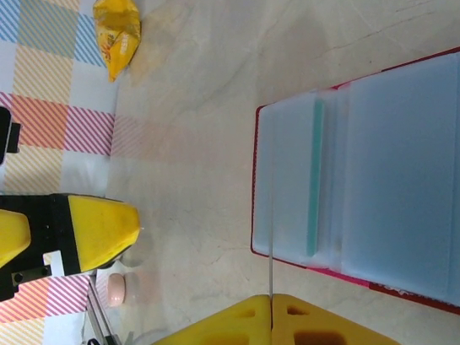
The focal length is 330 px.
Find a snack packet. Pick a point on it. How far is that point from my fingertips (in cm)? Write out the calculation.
Where the fingertips would meet: at (271, 314), depth ≈ 9.3 cm
Snack packet: at (116, 28), depth ≈ 49.6 cm
Ahead = object depth - fingertip depth = 49.6 - 9.3 = 40.3 cm
Right of the fingertips ≈ -22.7 cm
Down from the fingertips ≈ -27.8 cm
Distance = √(ahead² + right² + down²) = √(40.3² + (-22.7)² + (-27.8)²) = 54.0 cm
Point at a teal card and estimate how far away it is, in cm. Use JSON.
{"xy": [316, 180], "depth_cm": 17.9}
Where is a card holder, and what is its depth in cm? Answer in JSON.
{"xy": [405, 180], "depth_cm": 13.8}
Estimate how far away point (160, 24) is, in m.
0.450
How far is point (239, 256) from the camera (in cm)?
25.3
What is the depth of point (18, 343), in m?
0.657
